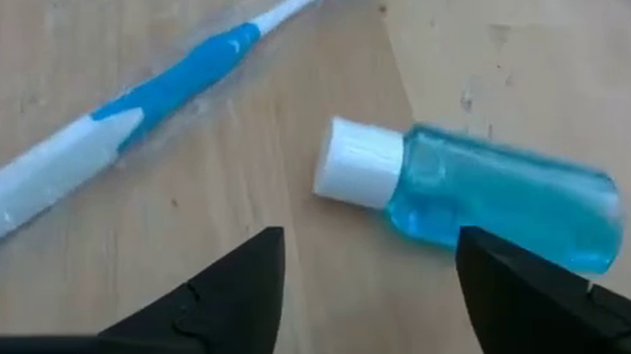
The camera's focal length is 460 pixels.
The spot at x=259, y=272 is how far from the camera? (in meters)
0.081 metres.
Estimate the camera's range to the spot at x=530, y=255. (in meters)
0.086 metres.
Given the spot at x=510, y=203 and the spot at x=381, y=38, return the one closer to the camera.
The spot at x=510, y=203.
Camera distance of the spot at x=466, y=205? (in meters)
0.124 metres.
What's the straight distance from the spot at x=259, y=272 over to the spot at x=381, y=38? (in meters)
0.117 metres.
